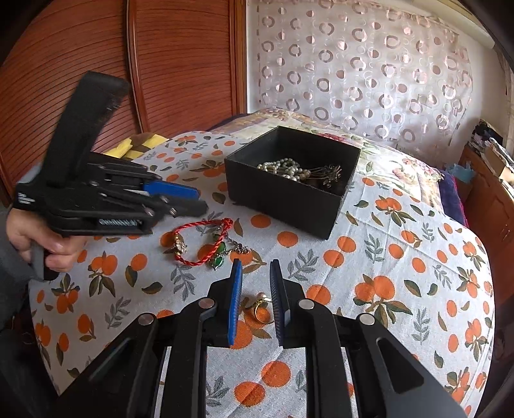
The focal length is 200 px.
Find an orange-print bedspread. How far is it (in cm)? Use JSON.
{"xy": [397, 260], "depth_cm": 17.0}
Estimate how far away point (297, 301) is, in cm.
8.1
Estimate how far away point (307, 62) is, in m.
1.495
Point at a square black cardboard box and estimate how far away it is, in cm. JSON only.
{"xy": [300, 205], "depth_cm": 18.2}
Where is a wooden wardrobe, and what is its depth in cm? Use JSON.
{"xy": [195, 90], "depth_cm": 91.0}
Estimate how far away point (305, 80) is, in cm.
164.4
